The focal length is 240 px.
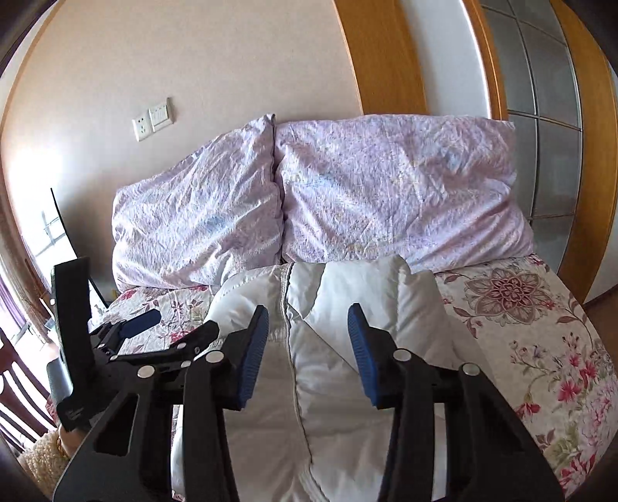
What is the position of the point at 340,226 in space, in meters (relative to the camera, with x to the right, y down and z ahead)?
(0.060, -0.047, 0.452)

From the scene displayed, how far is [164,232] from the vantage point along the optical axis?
55.4cm

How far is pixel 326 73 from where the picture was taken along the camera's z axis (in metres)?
0.451

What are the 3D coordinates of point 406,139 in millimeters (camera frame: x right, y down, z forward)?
(192, -218, 399)

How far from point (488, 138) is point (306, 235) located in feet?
1.544

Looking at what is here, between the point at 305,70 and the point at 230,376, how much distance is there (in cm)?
61.0

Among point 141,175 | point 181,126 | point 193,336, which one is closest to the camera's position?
point 193,336

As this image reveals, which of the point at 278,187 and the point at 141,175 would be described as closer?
the point at 278,187

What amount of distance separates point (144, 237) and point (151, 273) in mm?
117

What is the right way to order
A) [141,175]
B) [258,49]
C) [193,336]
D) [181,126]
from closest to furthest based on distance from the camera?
[193,336], [258,49], [181,126], [141,175]

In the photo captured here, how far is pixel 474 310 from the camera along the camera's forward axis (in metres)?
0.317

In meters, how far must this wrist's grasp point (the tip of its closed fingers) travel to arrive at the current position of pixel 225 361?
0.066

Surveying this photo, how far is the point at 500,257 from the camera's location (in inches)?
15.11

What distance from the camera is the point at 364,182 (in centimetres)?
41.9

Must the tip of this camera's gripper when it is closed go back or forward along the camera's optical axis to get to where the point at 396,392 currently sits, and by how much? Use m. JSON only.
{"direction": "back", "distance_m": 0.069}

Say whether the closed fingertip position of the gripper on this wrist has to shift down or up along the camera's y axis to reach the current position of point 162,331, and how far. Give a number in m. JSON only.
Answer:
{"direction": "down", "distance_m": 0.139}

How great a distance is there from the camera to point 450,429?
48 mm

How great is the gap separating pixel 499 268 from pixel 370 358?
1.584 ft

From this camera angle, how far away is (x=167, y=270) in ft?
1.749

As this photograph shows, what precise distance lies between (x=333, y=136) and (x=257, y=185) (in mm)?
187

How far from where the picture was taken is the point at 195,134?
1.844 feet

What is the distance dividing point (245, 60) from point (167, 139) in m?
0.332

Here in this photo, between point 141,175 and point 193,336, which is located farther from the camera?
point 141,175

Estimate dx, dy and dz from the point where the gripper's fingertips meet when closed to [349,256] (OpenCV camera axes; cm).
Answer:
(7.8, -2.5, 32.5)

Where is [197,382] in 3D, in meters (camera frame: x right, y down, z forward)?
(-0.034, 0.040, 0.059)

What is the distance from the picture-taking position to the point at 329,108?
0.497 metres

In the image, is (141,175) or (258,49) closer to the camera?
(258,49)
